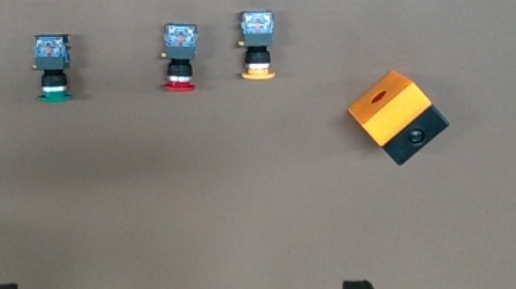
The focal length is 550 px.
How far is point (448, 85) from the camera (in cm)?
65.7
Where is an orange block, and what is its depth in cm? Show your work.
Pixel: (394, 101)
Edges: (364, 129), (415, 83)
Size in the image = sqrt((415 - 364)^2 + (129 - 83)^2) = 69 px
True size ≈ 7.2 cm
Distance = focal length * true size / size in the image = 550 * 7.2 / 69 = 57.4 cm
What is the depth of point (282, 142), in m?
0.68
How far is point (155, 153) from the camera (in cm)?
68.0
